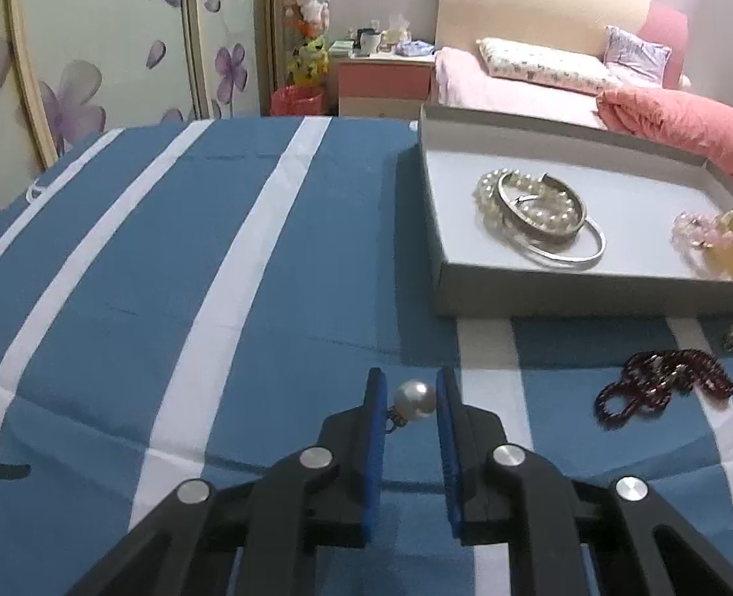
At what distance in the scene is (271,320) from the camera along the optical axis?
19.2 cm

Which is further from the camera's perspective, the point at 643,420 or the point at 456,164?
the point at 456,164

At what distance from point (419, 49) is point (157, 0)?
122.7 centimetres

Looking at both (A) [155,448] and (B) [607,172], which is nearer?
(A) [155,448]

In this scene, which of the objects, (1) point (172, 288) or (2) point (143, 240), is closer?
(1) point (172, 288)

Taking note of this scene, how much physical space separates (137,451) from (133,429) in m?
0.011

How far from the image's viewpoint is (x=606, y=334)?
182mm

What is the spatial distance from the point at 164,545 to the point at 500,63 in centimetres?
181.4

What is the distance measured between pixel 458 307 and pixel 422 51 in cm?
186.7

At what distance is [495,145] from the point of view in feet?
1.032

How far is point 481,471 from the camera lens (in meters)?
0.076

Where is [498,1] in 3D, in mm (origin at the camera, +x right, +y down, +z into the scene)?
(614, -1474, 1523)

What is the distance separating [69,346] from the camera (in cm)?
17.6

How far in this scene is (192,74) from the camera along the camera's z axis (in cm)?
119.4

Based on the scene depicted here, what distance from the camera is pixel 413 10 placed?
5.477 ft

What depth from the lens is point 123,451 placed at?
5.54 inches

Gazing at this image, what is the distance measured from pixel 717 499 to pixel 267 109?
2.263 m

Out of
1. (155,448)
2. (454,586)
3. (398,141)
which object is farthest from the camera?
(398,141)

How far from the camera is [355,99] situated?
1747 mm

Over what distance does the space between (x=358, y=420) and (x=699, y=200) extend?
1.316ft

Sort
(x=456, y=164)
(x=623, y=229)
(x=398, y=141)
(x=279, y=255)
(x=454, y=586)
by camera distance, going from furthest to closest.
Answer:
(x=398, y=141) → (x=456, y=164) → (x=623, y=229) → (x=279, y=255) → (x=454, y=586)

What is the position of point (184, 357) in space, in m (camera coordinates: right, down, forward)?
(-0.087, 0.028, 0.176)

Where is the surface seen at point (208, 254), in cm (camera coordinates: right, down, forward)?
(-9.5, -2.5, 22.7)
